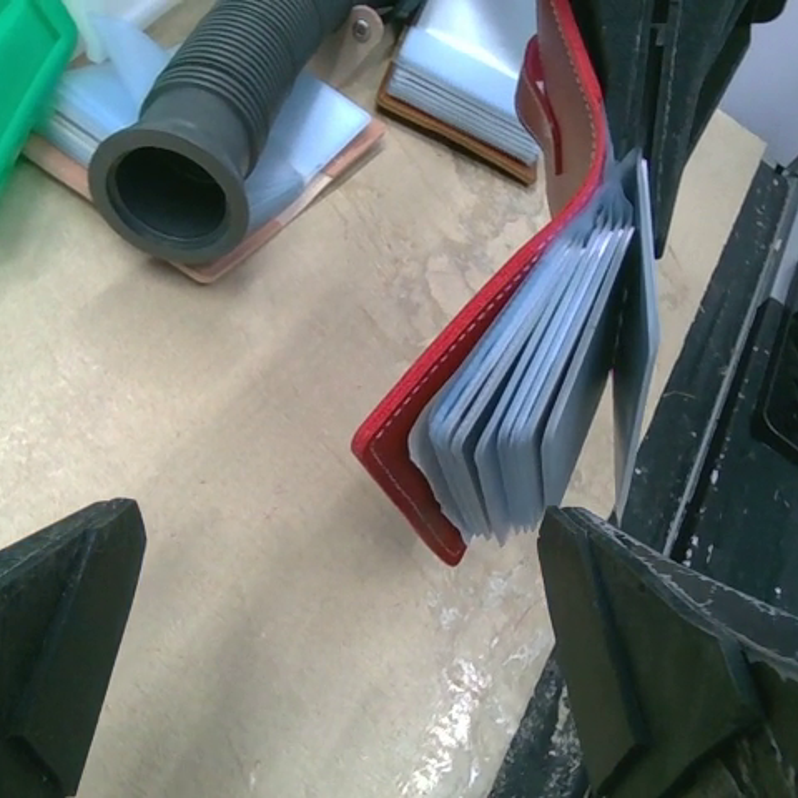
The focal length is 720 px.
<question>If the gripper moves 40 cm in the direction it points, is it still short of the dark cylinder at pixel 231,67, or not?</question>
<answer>No</answer>
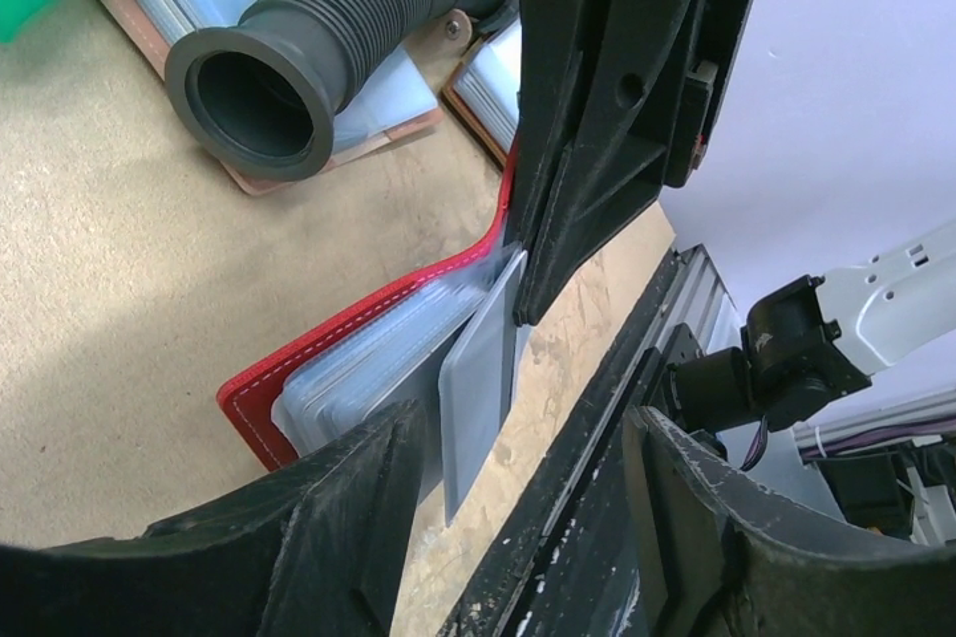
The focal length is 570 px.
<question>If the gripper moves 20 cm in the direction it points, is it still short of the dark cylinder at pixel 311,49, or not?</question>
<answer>No</answer>
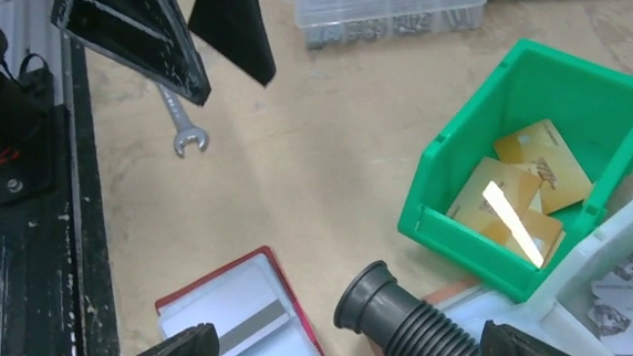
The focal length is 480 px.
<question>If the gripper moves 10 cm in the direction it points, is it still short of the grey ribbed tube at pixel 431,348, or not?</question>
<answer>No</answer>
